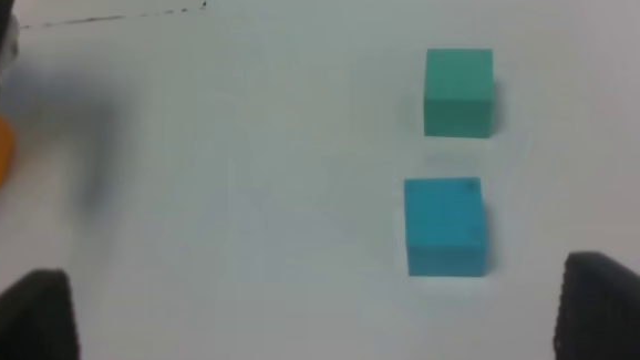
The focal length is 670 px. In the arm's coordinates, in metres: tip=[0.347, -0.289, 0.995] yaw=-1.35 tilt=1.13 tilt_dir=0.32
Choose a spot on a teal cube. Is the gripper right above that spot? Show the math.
Teal cube: pixel (458, 92)
Going straight down, the gripper lands: below the picture
Error right in the picture: about 0.070 m
Error up in the picture: about 0.217 m
Picture right, in the arm's axes = (cos(yaw), sin(yaw)) = (cos(-1.35), sin(-1.35)) = (0.219, -0.976)
Picture up, in the arm's axes = (-sin(yaw), cos(yaw)) = (0.976, 0.219)
Move = error right * picture right + error up * picture up = 0.070 * (0.219, -0.976) + 0.217 * (0.976, 0.219) = (0.227, -0.021) m
Target = tip + move = (0.347, -0.289) + (0.227, -0.021) = (0.574, -0.310) m
Length of the move = sqrt(0.227^2 + (-0.021)^2) = 0.228 m
Lined up (within 0.02 m)? 0.228 >= 0.02, so no
